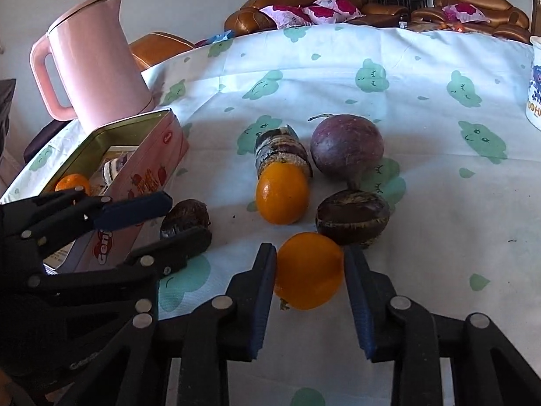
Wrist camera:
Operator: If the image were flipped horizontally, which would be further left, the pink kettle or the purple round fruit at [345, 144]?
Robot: the purple round fruit
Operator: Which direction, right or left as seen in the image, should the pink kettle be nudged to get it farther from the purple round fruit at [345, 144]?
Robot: left
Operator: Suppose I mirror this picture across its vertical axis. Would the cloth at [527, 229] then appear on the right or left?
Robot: left
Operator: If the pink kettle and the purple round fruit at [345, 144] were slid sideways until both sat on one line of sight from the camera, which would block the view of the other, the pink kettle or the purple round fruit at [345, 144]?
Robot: the purple round fruit
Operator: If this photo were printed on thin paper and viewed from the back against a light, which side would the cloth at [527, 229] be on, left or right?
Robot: left
